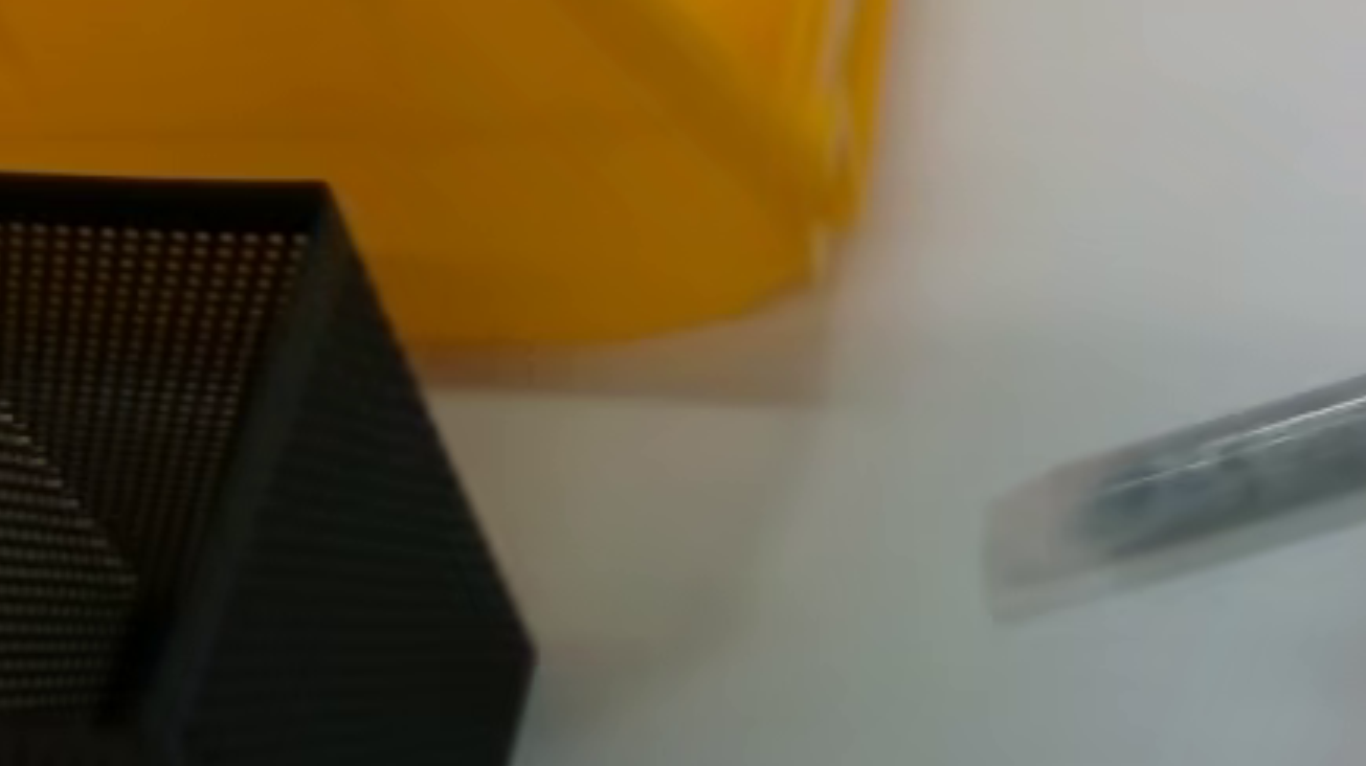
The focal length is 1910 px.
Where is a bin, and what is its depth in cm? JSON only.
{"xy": [325, 67], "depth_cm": 28.5}
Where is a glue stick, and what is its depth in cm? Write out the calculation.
Location: (1295, 456)
Edge pixels: (1252, 410), (1292, 542)
Size in pixels = √((1292 − 1252)² + (542 − 410)²) = 138 px
Physical size ≈ 2.1 cm
Depth = focal length × physical size ÷ size in pixels = 1910 × 2.1 ÷ 138 = 29.1 cm
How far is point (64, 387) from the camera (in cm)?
27.1
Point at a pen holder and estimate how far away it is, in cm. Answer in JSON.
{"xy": [73, 663], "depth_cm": 30.0}
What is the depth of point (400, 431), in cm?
24.4
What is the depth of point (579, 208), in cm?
30.4
